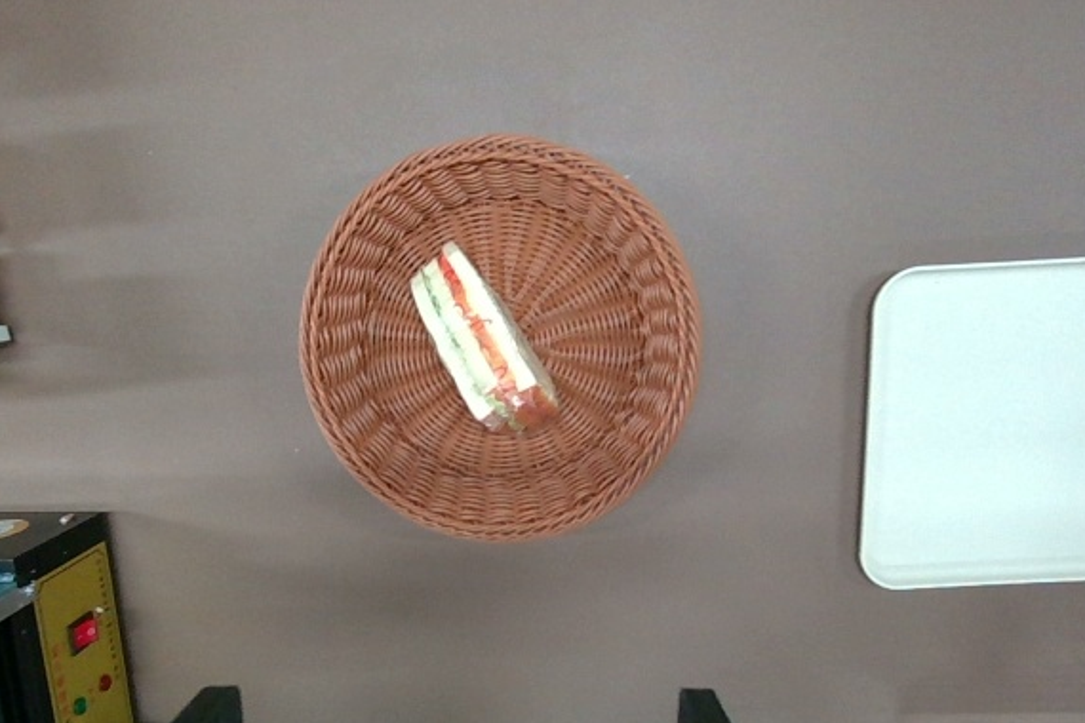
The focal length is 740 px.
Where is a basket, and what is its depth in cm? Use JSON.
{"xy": [356, 404], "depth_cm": 57.8}
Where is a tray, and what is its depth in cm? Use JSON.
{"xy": [1002, 425], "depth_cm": 59.6}
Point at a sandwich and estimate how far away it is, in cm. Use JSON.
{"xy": [484, 345], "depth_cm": 48.9}
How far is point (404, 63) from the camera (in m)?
0.55
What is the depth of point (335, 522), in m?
0.63
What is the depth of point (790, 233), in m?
0.57
